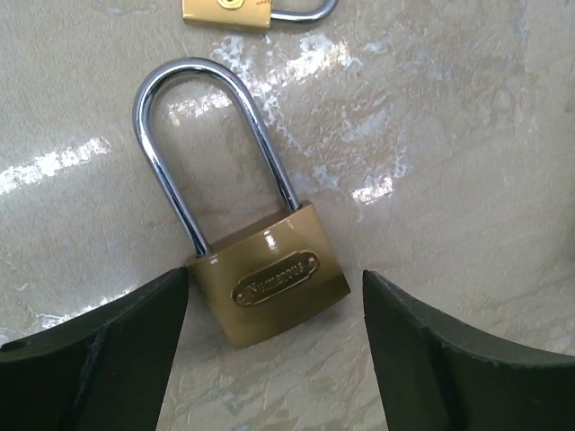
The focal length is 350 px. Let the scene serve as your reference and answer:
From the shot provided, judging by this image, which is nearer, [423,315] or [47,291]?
[423,315]

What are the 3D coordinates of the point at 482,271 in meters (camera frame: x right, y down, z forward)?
(0.098, 0.028, 0.180)

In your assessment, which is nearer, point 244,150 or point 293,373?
point 244,150

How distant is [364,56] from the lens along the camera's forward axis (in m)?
0.145

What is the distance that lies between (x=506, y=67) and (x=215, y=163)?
13.7cm

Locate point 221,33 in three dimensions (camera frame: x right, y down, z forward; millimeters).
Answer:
(-28, -71, 133)

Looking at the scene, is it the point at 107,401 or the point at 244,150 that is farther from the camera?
the point at 244,150

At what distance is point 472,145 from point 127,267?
0.164m

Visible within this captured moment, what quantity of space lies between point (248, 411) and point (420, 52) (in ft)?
0.609

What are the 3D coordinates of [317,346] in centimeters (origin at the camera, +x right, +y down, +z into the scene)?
(1.2, 6.3, 17.2)

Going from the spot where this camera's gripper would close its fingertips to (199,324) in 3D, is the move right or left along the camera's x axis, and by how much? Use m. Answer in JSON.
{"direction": "left", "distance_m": 0.034}

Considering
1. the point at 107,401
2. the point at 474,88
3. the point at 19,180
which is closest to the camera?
the point at 107,401

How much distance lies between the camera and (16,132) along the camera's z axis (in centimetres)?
12.8

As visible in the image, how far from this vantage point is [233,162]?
0.145 metres

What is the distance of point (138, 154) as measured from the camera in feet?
0.451

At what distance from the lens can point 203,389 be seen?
0.543 ft

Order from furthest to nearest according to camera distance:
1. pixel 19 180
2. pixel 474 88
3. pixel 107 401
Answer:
1. pixel 474 88
2. pixel 19 180
3. pixel 107 401

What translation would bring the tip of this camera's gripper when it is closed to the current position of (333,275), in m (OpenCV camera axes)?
(0.025, 0.000, 0.000)

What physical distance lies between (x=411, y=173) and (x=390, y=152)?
0.57 inches

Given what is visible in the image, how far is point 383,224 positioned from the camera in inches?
6.43

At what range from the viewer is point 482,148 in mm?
164

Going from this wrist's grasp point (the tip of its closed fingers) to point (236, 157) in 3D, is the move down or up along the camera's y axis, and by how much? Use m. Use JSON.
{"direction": "up", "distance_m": 0.049}

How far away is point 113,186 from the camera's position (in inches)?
5.45

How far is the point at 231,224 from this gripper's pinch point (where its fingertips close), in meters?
0.029

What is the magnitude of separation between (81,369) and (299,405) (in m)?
0.133

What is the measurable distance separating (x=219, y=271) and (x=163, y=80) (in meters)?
0.076

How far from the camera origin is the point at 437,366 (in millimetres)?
73
